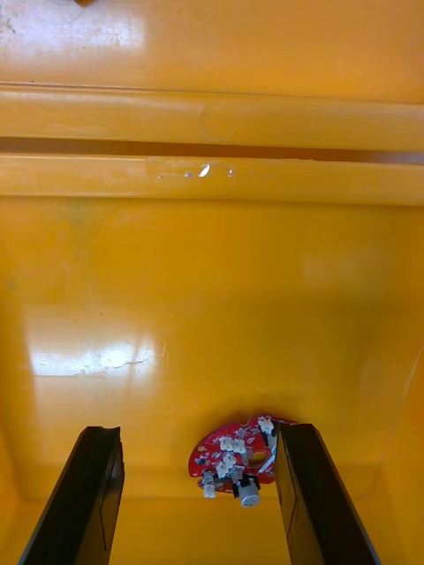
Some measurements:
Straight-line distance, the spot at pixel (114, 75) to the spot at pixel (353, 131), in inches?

4.6 inches.

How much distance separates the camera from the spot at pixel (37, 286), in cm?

21.2 centimetres.

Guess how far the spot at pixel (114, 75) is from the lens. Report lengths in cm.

16.7 centimetres.

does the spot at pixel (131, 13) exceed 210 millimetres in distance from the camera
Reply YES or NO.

NO.

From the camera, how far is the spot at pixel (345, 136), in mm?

120 millimetres.

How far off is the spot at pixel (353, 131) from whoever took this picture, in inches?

4.7 inches.

